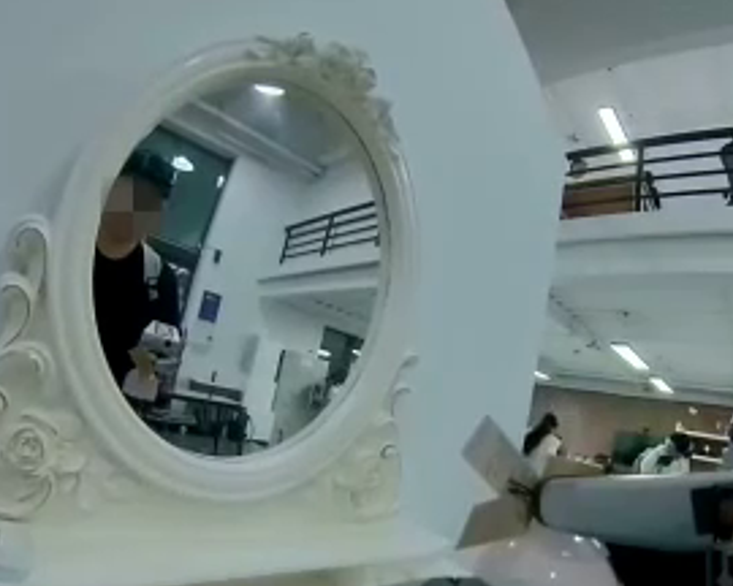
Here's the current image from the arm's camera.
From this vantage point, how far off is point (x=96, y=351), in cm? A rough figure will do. 43 cm
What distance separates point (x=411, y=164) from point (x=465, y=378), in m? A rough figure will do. 0.47 m
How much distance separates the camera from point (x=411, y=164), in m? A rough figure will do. 0.77 m
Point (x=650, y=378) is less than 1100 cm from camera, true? yes
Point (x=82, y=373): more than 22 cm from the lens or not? yes
